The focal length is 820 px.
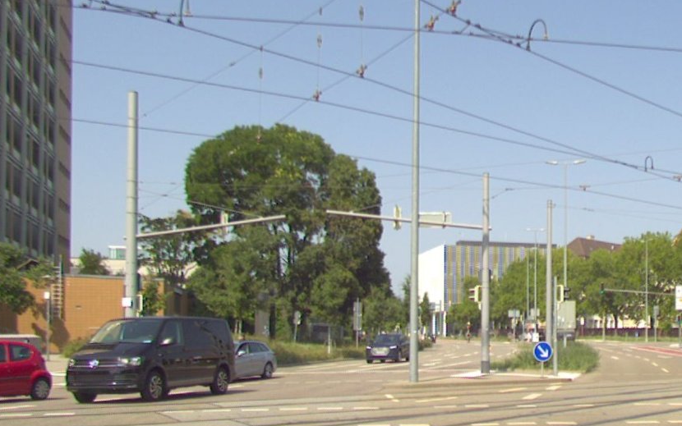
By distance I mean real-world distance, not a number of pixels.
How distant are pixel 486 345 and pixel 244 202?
52992 mm

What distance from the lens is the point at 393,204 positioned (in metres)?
31.2

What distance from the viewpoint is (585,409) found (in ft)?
48.1

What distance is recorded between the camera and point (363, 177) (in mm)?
73498

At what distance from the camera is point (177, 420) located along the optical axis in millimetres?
14549

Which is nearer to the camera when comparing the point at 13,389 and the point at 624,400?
the point at 624,400

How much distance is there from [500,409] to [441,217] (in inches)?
647

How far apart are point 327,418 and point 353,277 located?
62.3 meters

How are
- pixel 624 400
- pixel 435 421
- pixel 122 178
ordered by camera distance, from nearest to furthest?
pixel 435 421 < pixel 624 400 < pixel 122 178

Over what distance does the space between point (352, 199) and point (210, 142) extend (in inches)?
656

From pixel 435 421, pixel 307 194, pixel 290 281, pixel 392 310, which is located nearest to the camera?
pixel 435 421

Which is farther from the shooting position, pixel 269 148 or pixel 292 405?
pixel 269 148

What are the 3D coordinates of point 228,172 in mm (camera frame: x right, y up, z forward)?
(-10310, 3530, 82408)

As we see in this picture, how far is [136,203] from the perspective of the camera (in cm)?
3404

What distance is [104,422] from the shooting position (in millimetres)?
14081

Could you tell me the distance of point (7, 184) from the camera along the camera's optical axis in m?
70.6

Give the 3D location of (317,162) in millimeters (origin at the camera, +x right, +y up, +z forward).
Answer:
(-1871, 4363, 78072)

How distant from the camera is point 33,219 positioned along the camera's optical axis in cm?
8003

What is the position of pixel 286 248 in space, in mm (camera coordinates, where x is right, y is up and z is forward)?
(-4491, -3032, 72804)

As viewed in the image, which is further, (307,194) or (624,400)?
(307,194)

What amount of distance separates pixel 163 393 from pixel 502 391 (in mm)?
8066

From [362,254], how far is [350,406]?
54727 millimetres

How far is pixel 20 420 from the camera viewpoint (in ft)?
48.4
